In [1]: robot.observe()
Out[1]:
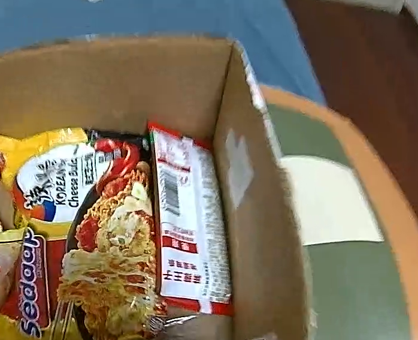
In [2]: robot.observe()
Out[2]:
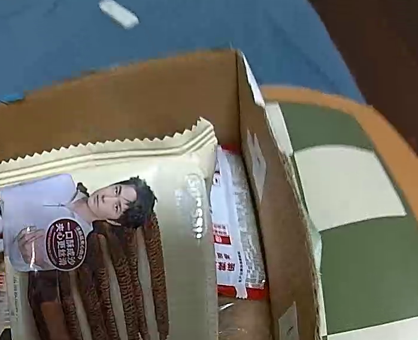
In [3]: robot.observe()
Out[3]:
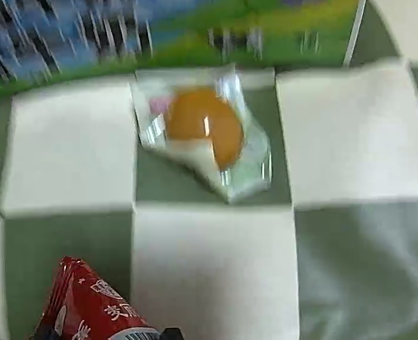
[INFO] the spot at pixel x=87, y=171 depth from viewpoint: 187 mm.
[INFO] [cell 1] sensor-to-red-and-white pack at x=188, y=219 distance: 240 mm.
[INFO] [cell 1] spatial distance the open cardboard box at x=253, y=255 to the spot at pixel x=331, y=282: 69 mm.
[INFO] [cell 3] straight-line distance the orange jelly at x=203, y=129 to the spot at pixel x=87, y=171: 65 mm.
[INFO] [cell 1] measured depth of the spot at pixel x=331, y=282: 230 mm.
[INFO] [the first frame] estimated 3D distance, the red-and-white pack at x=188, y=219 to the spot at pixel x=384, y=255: 144 mm.
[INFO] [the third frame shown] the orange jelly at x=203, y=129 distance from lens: 175 mm.
